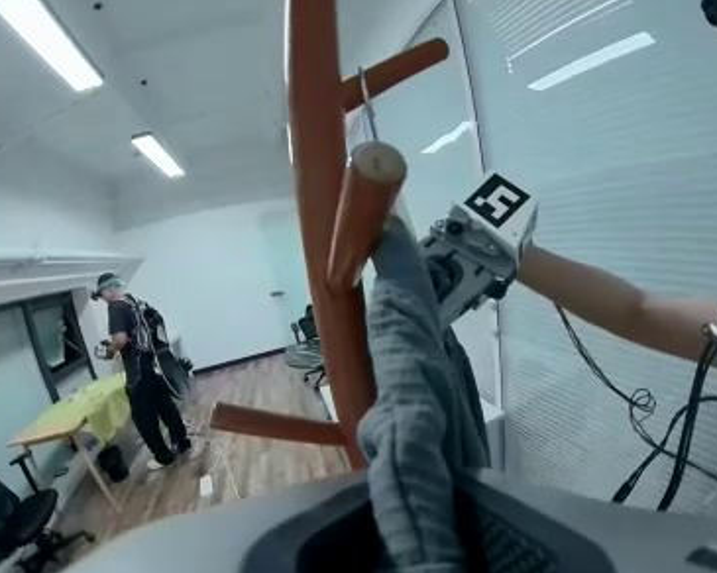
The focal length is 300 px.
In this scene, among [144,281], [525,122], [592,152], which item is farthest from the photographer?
[144,281]

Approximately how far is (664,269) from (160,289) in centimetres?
487.2

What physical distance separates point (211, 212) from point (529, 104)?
4.30m

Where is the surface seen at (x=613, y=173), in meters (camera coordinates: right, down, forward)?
(0.541, -0.270, 0.491)

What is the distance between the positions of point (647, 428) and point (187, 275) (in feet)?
15.65

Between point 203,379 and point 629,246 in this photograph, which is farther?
point 203,379

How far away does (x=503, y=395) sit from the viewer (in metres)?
1.00

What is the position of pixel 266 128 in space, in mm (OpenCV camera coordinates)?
(-1271, -2110, 3827)

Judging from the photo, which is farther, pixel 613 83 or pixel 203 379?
pixel 203 379

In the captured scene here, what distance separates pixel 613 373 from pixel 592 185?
0.47 m

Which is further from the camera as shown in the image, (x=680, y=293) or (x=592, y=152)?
(x=592, y=152)

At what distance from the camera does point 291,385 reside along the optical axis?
3.39 m

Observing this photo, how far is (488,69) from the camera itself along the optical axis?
76.8 cm

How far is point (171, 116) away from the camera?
283.8 centimetres

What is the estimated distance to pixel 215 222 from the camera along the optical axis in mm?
4140

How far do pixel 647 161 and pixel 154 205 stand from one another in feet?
15.94

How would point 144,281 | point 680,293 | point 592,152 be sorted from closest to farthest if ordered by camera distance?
point 680,293
point 592,152
point 144,281

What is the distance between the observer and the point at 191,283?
4073 mm

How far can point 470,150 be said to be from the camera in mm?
935

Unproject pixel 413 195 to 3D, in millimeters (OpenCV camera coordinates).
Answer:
(251, -440, 1382)

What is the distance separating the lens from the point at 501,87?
2.428ft

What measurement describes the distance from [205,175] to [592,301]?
4691 mm

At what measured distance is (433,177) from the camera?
119.0cm
